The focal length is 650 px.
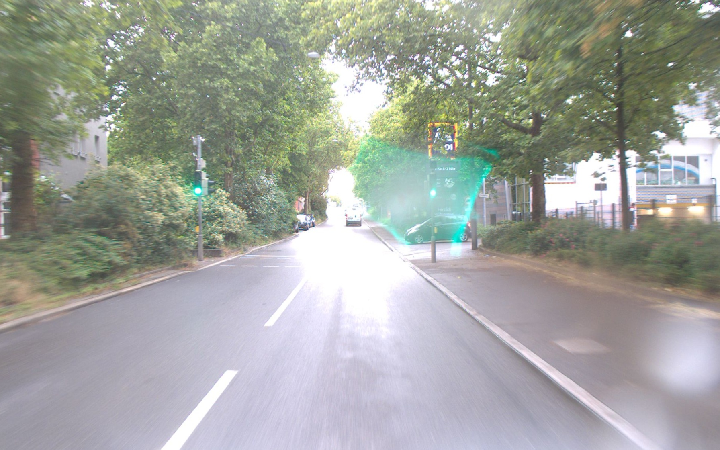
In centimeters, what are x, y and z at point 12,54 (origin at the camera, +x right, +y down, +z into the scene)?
(-494, -231, 927)

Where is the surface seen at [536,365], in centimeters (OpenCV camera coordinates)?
(190, 145, 698)

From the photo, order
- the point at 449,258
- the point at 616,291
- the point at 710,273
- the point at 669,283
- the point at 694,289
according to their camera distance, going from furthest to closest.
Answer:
the point at 449,258
the point at 616,291
the point at 669,283
the point at 694,289
the point at 710,273

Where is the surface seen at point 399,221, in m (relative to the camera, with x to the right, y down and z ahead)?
(4.07, -0.28, 66.46)

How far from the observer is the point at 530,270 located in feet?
59.0

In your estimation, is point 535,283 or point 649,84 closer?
point 649,84

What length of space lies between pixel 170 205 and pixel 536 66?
10.1 m

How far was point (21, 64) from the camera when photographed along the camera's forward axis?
31.6 feet

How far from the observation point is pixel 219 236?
2572 cm

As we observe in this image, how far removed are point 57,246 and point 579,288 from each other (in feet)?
34.0

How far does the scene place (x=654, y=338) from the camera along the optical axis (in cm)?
794

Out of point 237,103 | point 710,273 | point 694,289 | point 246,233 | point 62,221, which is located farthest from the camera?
point 246,233

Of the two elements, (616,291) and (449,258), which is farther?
(449,258)

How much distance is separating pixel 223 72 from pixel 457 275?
14652 mm

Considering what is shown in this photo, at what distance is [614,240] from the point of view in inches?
624

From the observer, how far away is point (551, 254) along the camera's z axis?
764 inches

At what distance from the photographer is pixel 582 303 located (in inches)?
448

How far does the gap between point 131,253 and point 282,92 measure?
2144 cm

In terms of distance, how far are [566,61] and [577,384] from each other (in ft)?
18.8

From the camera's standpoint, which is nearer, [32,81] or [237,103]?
[32,81]

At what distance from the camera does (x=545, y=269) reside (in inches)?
698

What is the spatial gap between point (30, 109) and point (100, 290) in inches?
149

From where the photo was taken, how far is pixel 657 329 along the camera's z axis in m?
8.57
